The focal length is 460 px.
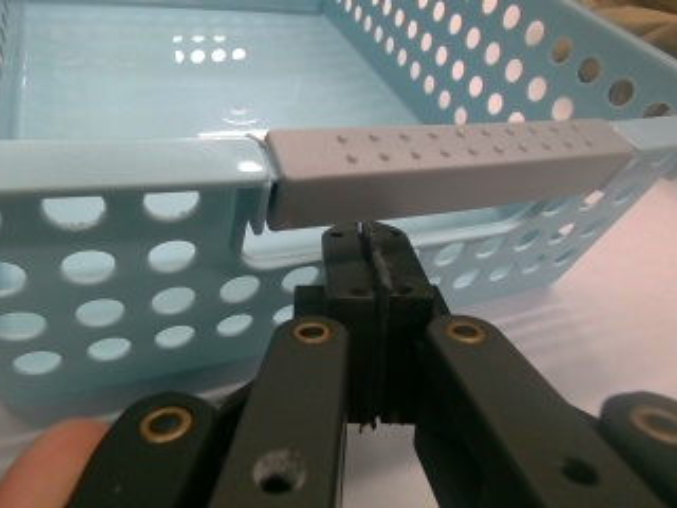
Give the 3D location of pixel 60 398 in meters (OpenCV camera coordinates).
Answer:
(-0.072, 0.038, 0.114)

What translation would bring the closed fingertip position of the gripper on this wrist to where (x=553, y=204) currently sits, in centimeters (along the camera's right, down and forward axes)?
(5.6, -1.6, 1.9)

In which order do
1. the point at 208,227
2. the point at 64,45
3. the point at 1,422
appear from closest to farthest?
the point at 208,227 < the point at 1,422 < the point at 64,45

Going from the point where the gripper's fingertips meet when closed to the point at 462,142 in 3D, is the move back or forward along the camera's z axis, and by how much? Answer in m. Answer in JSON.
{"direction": "back", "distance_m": 0.027}

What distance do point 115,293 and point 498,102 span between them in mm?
188

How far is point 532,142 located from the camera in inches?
3.55

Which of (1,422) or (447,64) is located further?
(447,64)

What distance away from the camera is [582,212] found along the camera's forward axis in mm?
147

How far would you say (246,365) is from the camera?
0.462 ft

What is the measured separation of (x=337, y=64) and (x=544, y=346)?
0.20m

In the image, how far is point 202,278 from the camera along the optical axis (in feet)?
0.30

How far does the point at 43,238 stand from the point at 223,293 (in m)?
0.04

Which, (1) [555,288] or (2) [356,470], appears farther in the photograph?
(1) [555,288]

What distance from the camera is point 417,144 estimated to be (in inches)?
3.21

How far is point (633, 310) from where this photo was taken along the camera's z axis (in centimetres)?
19.9

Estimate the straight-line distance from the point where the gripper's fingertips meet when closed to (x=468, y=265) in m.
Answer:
0.05

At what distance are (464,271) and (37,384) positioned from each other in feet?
0.41

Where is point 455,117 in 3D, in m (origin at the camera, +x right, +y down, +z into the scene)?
(0.059, -0.070, 0.237)

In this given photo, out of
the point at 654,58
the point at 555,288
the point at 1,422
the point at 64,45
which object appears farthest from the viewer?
the point at 64,45

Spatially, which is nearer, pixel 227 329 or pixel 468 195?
pixel 468 195

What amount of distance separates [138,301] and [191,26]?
0.824ft

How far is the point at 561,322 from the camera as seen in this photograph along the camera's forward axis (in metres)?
0.19

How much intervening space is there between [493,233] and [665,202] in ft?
0.64

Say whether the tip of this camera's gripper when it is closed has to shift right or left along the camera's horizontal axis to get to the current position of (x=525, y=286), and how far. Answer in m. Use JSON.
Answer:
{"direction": "right", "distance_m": 0.072}

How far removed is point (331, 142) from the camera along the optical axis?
0.251 feet

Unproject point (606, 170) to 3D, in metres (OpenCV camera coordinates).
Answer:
(0.058, -0.018, 0.102)

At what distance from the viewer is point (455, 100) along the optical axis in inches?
9.27
